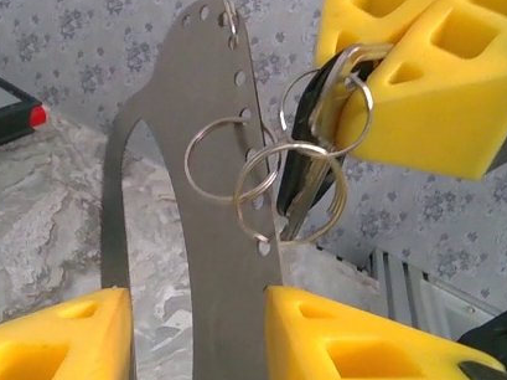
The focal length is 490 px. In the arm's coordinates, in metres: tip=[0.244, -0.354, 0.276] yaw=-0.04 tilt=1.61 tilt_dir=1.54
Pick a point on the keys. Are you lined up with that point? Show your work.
Keys: pixel (301, 170)
Going straight down, the gripper lands: below the picture
Gap right in the picture ≈ 0.015 m
Gap up in the picture ≈ 0.024 m
Picture right, in the arm's axes = (cos(yaw), sin(yaw)) = (cos(-0.04), sin(-0.04)) = (0.999, -0.040)
Picture up, in the arm's axes = (-sin(yaw), cos(yaw)) = (0.040, 0.999)
Move = gap right × picture right + gap up × picture up = 0.015 × (0.999, -0.040) + 0.024 × (0.040, 0.999) = (0.016, 0.023) m
Goal = tip + move = (0.244, -0.354) + (0.016, 0.023) = (0.260, -0.331) m
Distance to move = √(0.016² + 0.023²) = 0.028 m
Lined up (within 0.02 m)? 0.028 ≥ 0.02, so no
